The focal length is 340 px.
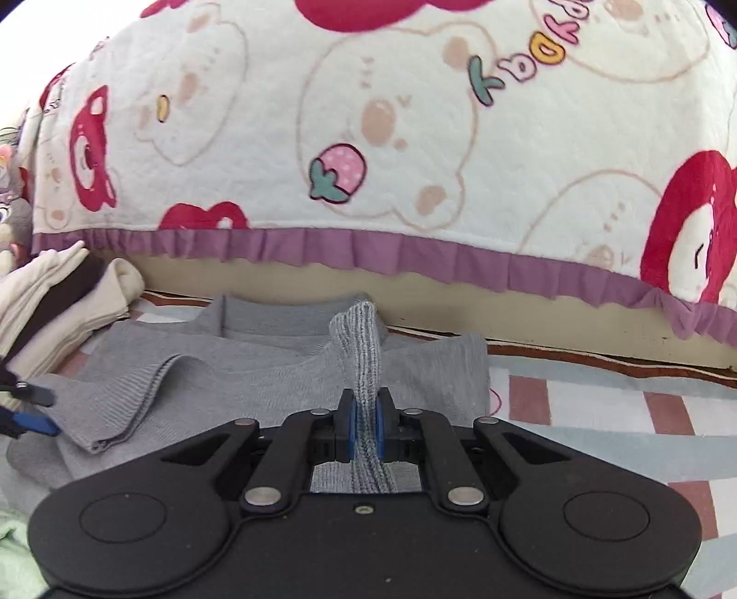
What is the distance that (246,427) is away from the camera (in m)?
0.082

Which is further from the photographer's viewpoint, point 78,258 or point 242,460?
point 78,258

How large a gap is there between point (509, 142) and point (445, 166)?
0.216 ft

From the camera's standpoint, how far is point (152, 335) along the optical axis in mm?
412

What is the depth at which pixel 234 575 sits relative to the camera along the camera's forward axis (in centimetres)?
3.6

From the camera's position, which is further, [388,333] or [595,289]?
[388,333]

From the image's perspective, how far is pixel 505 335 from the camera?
0.374m

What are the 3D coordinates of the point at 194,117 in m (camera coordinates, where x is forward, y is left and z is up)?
(0.337, 0.212, 0.252)

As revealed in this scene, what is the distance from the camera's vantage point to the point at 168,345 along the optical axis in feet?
1.288

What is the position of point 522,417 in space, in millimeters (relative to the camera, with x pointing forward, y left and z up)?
(292, -150, -93)

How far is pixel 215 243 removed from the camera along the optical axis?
1.411ft

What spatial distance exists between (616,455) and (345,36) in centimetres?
47.3

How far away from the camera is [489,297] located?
35.6 cm

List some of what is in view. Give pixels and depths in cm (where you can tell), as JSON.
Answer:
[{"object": "sweater", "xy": [258, 369], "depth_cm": 34.5}, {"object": "green cloth", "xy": [14, 544]}, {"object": "purple frill", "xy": [415, 258], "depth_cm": 35.8}]

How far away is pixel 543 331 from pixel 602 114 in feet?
0.803

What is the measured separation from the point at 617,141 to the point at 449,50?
0.572 feet

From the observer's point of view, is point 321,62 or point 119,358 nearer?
point 321,62

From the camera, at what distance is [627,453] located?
0.235 m
